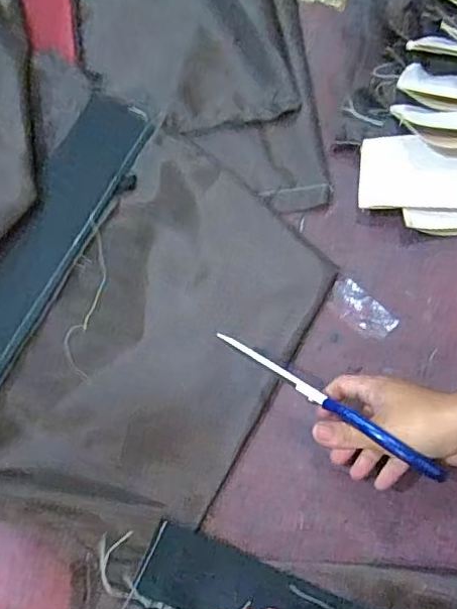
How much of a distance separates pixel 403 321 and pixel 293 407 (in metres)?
0.139

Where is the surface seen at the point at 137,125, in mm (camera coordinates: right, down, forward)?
(-91, -184, 656)

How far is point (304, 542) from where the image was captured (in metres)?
0.501

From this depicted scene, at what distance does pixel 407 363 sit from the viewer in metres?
0.542

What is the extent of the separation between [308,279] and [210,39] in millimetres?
291

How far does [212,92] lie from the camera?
659 mm

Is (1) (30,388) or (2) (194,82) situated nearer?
(1) (30,388)

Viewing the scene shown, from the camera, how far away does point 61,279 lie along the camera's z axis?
602mm

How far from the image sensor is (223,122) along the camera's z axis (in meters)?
0.651

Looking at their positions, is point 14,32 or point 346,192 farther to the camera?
point 14,32

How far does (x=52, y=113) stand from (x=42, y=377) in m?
0.277

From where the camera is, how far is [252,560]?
1.644ft

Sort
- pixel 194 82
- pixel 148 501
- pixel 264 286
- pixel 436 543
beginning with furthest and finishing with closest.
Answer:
pixel 194 82 > pixel 264 286 > pixel 148 501 > pixel 436 543

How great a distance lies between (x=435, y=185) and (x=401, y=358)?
0.176 metres

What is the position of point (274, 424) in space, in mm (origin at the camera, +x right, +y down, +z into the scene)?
(47, 119, 550)

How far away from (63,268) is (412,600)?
455 mm

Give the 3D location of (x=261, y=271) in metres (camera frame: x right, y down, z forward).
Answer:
(0.037, -0.030, 0.596)

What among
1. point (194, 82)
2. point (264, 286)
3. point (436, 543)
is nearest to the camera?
point (436, 543)

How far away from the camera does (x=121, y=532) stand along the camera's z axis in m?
0.525

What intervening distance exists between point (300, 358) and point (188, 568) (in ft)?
0.722

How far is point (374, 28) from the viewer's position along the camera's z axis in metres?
0.661

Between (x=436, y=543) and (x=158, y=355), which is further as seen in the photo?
(x=158, y=355)

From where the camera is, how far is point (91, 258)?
0.601 meters
